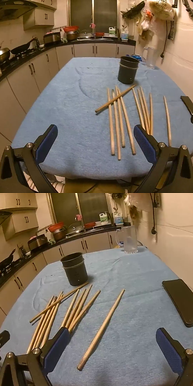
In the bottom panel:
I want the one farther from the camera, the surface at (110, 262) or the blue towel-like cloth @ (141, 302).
The surface at (110, 262) is the more distant one.
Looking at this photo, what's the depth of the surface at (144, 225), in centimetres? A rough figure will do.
Maybe 80cm.
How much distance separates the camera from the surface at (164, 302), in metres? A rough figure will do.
It's roughly 0.24m from the lens.
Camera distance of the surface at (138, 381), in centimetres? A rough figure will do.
Maybe 12cm.
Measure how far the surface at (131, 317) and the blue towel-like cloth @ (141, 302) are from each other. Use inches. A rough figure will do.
The distance is about 2in.
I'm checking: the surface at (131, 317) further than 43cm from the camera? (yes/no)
no
